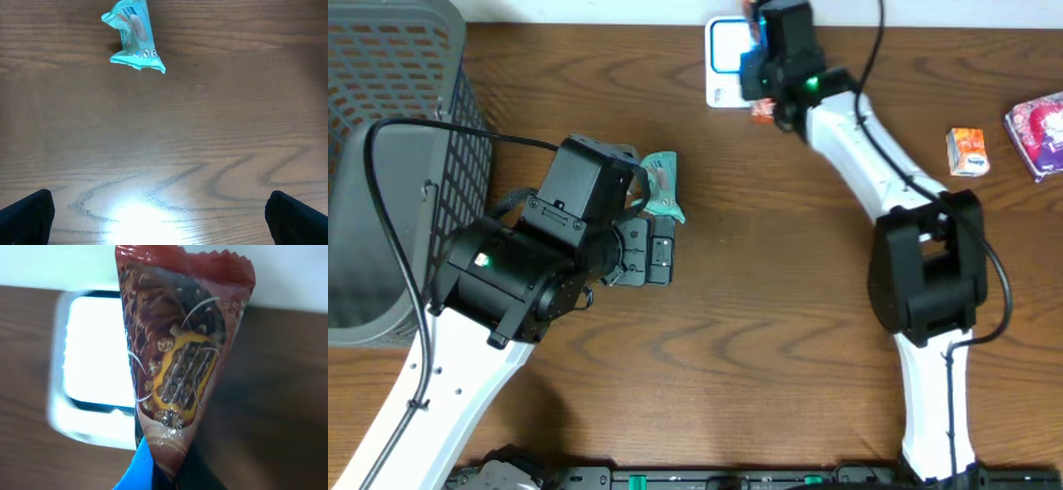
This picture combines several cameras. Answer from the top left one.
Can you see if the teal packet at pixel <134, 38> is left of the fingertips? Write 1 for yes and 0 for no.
1
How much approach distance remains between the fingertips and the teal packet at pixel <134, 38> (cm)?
About 26.6 cm, forward only.
